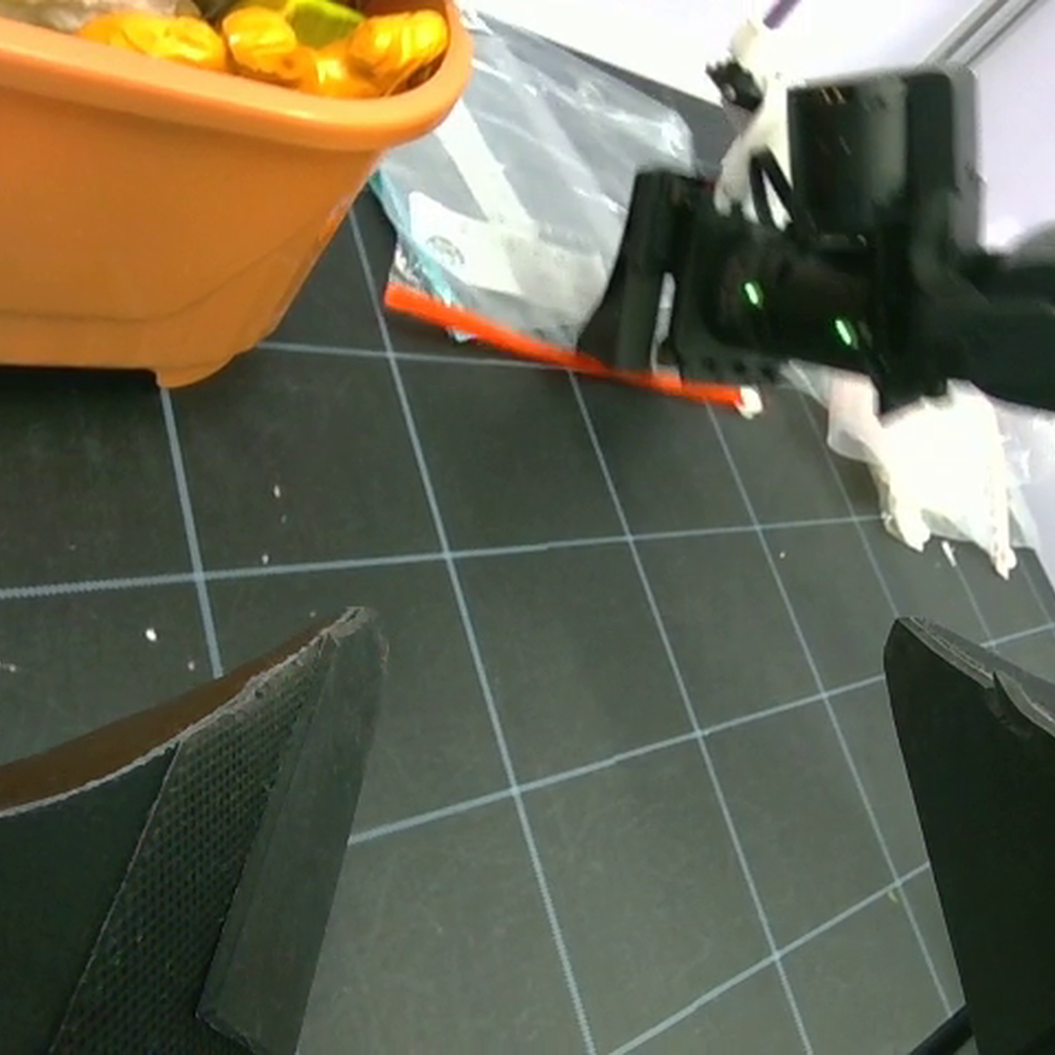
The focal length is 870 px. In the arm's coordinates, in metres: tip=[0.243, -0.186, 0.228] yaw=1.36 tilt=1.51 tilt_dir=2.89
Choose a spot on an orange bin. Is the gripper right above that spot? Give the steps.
Orange bin: pixel (148, 207)
Going straight down, the gripper lands at: (273, 885)
Offset right in the picture: about -0.105 m
Offset up in the picture: about 0.141 m
Picture right, in the arm's axes = (cos(yaw), sin(yaw)) = (cos(1.36), sin(1.36)) = (0.209, 0.978)
Picture up, in the arm's axes = (-sin(yaw), cos(yaw)) = (-0.978, 0.209)
Move = offset right * picture right + offset up * picture up = -0.105 * (0.209, 0.978) + 0.141 * (-0.978, 0.209) = (-0.160, -0.073) m
Goal = tip + move = (0.243, -0.186) + (-0.160, -0.073) = (0.083, -0.259) m
Length of the move = sqrt((-0.160)^2 + (-0.073)^2) = 0.176 m
Lined up (within 0.02 m)? 0.176 >= 0.02, so no
